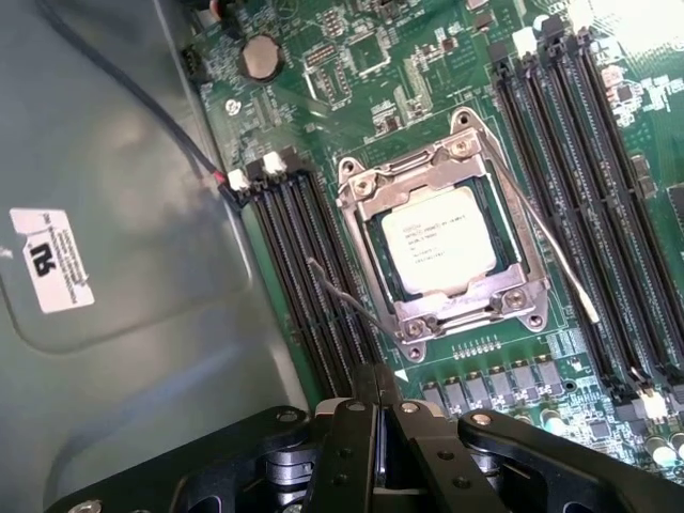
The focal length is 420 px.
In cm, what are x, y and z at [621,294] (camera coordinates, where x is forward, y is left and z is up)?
(17.0, -11.4, -1.4)

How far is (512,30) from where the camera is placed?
0.175 m

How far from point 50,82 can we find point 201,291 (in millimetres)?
90

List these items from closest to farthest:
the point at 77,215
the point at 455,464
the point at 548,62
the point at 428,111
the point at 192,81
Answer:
the point at 455,464
the point at 77,215
the point at 548,62
the point at 428,111
the point at 192,81

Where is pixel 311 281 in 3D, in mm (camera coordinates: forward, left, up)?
(212, 15, -10)

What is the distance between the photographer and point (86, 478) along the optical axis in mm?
109

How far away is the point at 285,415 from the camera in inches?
4.13

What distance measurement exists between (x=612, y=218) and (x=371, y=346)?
0.118 metres

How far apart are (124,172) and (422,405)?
134 mm

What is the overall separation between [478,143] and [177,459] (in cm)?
16.0

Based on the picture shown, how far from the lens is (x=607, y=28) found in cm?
16.5

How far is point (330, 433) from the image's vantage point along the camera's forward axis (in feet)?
0.311

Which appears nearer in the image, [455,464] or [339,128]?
[455,464]

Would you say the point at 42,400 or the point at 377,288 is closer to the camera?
the point at 42,400

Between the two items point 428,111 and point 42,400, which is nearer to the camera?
point 42,400

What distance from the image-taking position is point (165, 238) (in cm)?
16.7

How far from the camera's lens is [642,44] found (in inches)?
6.39

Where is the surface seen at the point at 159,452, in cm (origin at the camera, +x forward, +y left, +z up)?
(13.3, 5.8, -6.1)

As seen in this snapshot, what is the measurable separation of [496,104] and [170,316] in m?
0.159

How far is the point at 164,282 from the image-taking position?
0.158 meters

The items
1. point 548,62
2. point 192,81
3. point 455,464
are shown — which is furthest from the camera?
point 192,81

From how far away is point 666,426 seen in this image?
0.570ft

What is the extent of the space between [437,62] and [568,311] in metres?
0.123
